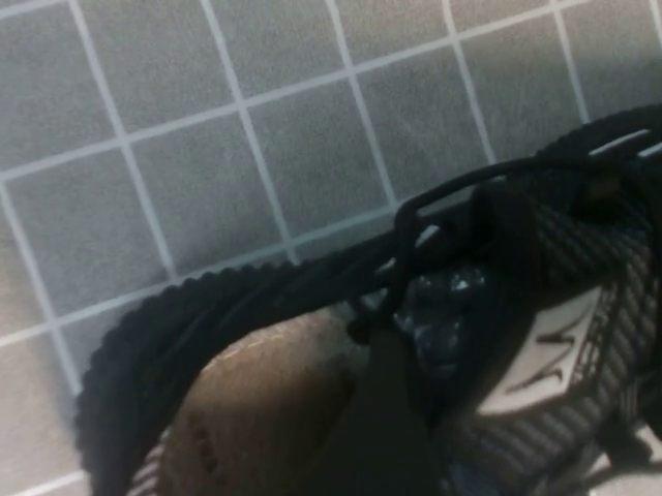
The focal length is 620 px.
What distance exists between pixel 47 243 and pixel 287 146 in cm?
8.2

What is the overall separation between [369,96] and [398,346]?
12.9 cm

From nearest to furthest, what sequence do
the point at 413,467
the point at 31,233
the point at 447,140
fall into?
the point at 413,467, the point at 31,233, the point at 447,140

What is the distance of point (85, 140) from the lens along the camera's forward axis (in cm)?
19.6

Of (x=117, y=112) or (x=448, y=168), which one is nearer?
(x=117, y=112)

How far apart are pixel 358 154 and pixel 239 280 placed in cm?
6.0

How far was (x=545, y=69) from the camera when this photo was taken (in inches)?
8.85

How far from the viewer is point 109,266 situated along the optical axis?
0.650ft

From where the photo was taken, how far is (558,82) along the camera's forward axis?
0.226m

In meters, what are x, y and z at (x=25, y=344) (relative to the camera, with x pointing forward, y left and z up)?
(0.194, 0.092, -0.028)

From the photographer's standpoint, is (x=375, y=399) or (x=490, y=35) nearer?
(x=375, y=399)

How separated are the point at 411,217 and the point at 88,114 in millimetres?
108

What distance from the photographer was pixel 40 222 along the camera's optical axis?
19.4cm

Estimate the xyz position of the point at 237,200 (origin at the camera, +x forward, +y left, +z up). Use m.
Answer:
(0.205, 0.028, 0.018)

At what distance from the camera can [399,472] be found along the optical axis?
0.069 m

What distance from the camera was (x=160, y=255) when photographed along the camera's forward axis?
20.1 centimetres

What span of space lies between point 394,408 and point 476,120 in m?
0.159

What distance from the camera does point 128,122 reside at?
19.8 cm

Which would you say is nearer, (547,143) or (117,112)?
(117,112)

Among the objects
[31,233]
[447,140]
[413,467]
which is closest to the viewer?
[413,467]

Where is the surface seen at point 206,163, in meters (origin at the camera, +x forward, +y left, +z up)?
(0.203, 0.038, 0.030)

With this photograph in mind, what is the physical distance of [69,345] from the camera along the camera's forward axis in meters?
0.196
